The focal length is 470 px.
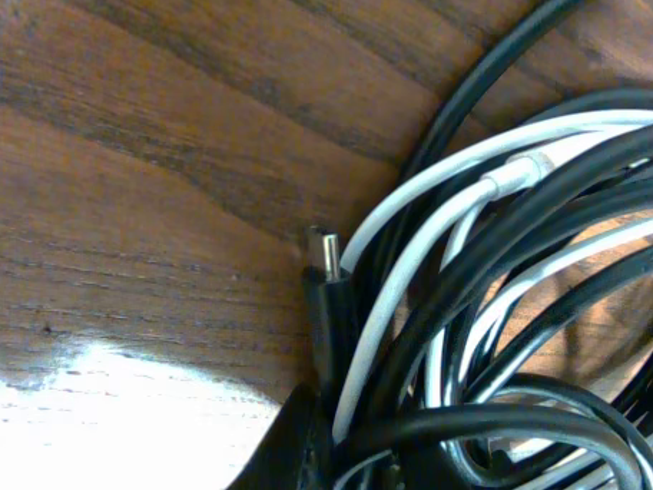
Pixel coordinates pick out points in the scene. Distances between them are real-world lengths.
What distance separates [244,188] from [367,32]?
3.0 cm

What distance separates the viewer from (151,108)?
65 millimetres

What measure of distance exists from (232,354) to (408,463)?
0.04 metres

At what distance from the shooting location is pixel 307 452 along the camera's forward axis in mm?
64

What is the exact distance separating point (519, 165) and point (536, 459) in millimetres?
70

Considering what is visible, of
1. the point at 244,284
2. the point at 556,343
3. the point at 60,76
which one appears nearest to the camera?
the point at 60,76

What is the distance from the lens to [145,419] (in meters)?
0.09

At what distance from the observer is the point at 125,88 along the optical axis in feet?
0.20

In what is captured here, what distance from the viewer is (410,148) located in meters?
0.08

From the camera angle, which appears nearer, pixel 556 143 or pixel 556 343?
pixel 556 143

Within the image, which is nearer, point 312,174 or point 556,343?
point 312,174

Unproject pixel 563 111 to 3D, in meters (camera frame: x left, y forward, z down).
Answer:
(-0.044, 0.084, -0.025)

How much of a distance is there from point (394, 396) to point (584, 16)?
0.07 m

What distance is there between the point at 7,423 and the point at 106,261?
3.3 cm

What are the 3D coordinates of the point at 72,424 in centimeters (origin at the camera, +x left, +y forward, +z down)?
(4.4, 8.2, 3.1)

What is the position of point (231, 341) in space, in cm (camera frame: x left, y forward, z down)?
(1.7, 8.6, 1.8)

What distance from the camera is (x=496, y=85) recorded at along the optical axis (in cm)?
8.1

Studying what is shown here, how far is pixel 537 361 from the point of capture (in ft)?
0.38

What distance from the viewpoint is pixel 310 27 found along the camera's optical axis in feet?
0.22

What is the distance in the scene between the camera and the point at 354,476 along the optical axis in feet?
0.20

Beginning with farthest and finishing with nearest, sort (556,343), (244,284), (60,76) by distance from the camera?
1. (556,343)
2. (244,284)
3. (60,76)

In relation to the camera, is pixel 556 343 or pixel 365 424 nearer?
pixel 365 424
